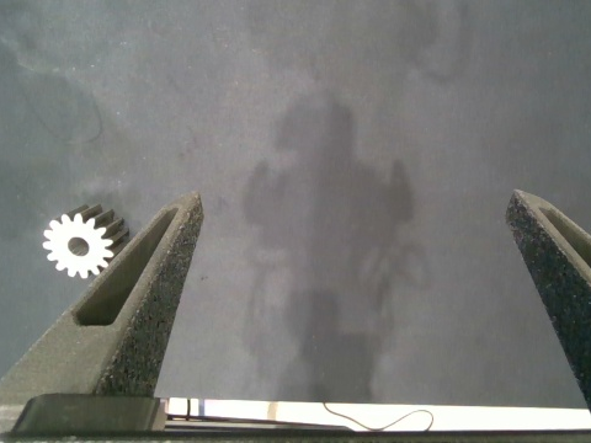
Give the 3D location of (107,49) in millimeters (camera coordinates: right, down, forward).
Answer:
(-134, -123, 292)

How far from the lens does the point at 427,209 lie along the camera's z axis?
0.319 metres

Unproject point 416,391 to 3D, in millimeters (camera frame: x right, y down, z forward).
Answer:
(114, 160, 367)

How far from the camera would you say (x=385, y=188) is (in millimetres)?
315

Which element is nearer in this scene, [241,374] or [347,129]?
[347,129]

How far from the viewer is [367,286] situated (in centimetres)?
33.8

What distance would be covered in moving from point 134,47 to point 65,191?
4.87 inches

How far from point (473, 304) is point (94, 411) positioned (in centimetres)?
33.8

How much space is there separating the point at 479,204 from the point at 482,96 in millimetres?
85

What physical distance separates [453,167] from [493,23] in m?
0.107

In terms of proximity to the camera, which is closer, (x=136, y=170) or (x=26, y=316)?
(x=136, y=170)

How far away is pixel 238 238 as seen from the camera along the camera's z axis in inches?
12.96

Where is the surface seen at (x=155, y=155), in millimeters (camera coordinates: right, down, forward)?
(-106, -50, 312)

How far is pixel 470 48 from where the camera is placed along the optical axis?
285 mm

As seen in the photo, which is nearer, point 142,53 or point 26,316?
point 142,53

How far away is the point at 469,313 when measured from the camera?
344 millimetres

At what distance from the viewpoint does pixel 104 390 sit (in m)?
0.070

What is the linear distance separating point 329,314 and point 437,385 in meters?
0.128

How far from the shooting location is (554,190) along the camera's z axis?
0.311 m

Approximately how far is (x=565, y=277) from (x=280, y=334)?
0.287 meters

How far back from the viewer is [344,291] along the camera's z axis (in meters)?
0.340
